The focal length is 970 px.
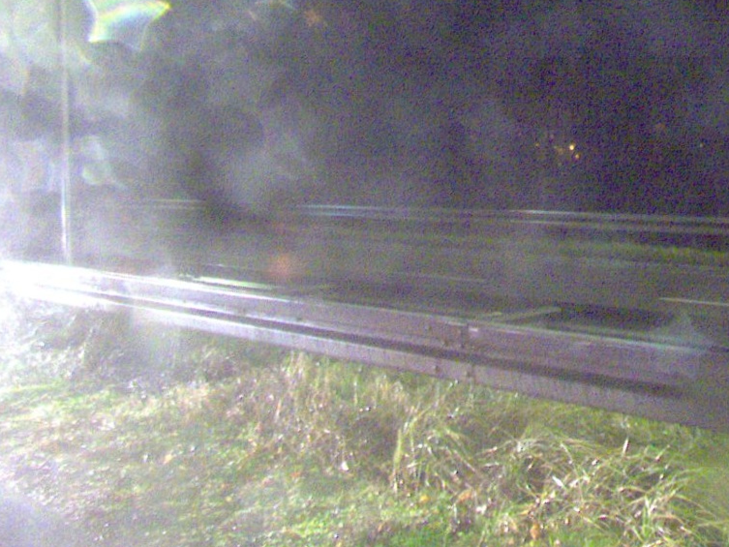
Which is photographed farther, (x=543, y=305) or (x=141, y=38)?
(x=141, y=38)

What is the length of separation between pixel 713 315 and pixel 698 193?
27.7m

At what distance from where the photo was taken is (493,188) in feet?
94.6

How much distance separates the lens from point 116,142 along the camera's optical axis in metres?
62.6

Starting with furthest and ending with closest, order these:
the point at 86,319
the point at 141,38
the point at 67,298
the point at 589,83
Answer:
the point at 141,38 > the point at 589,83 > the point at 86,319 > the point at 67,298

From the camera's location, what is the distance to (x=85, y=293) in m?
7.90

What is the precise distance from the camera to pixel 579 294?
11714mm

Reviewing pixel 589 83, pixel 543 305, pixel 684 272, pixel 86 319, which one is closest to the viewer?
pixel 86 319

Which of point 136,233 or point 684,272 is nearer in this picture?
point 684,272

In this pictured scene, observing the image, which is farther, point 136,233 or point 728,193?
point 728,193

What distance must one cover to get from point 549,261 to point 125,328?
34.1ft

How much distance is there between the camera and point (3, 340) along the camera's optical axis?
895 cm

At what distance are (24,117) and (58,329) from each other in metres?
48.7

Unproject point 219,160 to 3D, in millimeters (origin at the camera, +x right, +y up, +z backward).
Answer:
(-5088, 4010, -36438)

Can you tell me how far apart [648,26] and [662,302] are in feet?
81.2

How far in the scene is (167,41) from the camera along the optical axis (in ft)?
249

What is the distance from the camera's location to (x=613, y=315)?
967 cm

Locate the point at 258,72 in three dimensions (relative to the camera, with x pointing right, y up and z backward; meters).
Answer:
(-5.98, 11.28, -57.17)

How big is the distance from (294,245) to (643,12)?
57.5ft

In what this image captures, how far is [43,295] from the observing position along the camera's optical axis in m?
8.56

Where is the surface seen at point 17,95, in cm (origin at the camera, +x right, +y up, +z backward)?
(-1776, 925, -5472)

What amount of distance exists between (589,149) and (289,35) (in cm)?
1898

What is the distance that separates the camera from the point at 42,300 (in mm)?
8588
